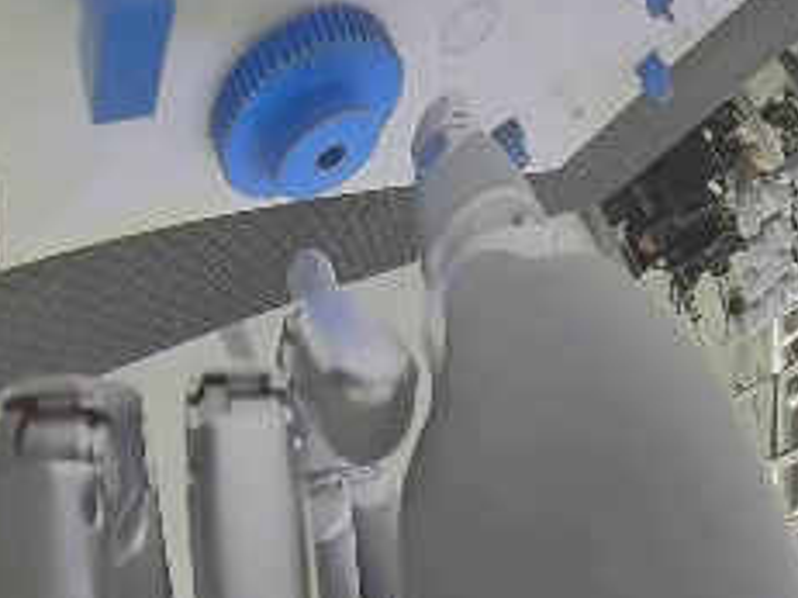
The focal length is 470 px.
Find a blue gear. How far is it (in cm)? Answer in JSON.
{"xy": [316, 95], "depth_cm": 11.8}
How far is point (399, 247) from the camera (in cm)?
35.2
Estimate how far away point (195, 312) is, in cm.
22.9
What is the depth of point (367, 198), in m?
0.244
